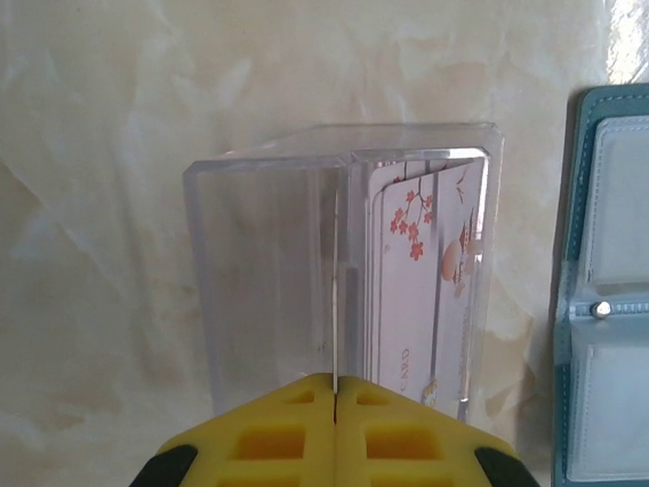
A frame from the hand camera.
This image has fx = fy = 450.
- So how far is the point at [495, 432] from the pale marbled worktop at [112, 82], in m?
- 0.196 m
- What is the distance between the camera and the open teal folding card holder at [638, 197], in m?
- 0.141 m
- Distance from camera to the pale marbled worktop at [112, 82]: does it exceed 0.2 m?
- no
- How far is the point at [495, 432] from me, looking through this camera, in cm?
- 18.5 cm
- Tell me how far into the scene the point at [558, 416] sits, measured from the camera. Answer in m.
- 0.170 m
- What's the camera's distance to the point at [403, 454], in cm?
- 7.3 cm
